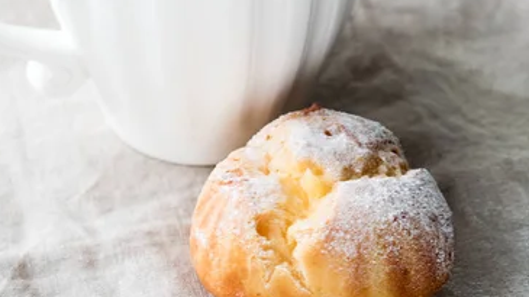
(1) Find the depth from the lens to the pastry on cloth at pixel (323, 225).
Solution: Around 434 mm
